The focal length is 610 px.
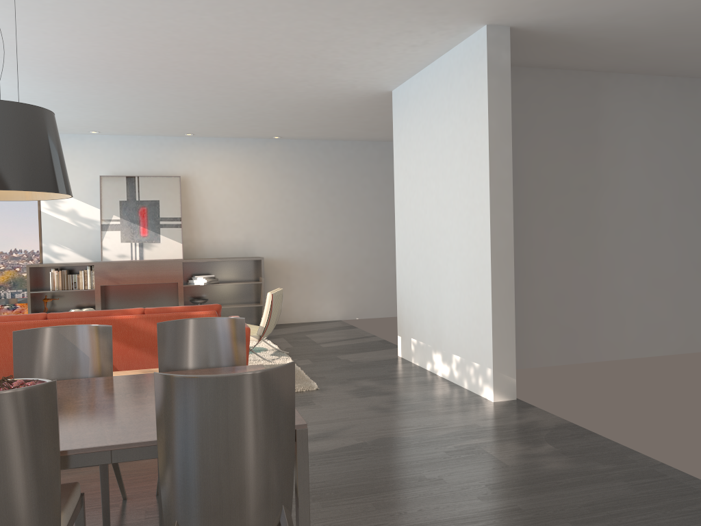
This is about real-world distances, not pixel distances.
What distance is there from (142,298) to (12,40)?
4.69 metres

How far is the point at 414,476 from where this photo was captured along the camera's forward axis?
355cm

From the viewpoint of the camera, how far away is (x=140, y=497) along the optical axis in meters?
3.34

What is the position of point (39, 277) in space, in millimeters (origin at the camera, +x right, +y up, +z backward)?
(-4702, -292, -9173)

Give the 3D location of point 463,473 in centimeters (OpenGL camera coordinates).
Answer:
(66, -127, -357)

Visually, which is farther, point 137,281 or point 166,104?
point 137,281

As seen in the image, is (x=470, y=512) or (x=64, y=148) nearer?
(x=470, y=512)

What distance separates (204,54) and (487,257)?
3179mm

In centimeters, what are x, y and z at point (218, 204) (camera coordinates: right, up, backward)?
(-218, 88, -1005)

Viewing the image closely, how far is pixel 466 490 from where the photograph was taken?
10.9 ft

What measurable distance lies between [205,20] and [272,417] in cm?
376

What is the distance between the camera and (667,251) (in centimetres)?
687

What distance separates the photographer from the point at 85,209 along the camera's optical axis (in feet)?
31.1

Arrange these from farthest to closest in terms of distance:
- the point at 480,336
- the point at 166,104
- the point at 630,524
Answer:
the point at 166,104
the point at 480,336
the point at 630,524

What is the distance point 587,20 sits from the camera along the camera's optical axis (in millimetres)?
4981

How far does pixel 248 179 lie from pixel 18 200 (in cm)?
751

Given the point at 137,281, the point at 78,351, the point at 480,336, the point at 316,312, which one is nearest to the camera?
the point at 78,351

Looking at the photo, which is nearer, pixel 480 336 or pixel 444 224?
pixel 480 336

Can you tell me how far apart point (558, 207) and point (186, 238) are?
5.99m

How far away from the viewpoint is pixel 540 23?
5.03 m

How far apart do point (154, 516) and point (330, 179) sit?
797 cm

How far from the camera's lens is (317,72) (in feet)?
20.7

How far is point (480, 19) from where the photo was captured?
4904mm
